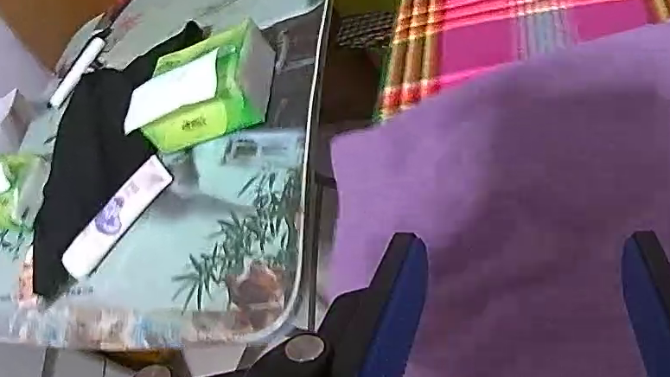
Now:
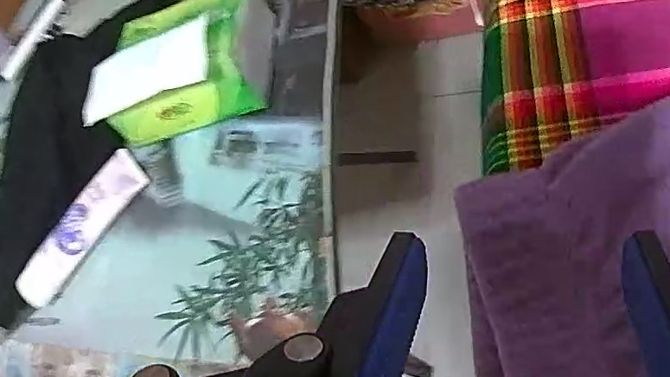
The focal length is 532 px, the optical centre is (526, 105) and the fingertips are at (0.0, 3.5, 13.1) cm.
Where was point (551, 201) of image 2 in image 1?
[401, 173]
